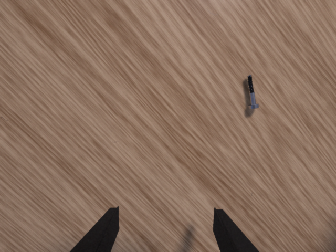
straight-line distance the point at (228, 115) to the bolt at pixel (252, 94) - 2 cm
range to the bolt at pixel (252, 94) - 10 cm
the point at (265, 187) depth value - 11 cm
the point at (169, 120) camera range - 10 cm
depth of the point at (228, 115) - 10 cm
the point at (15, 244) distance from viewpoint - 12 cm
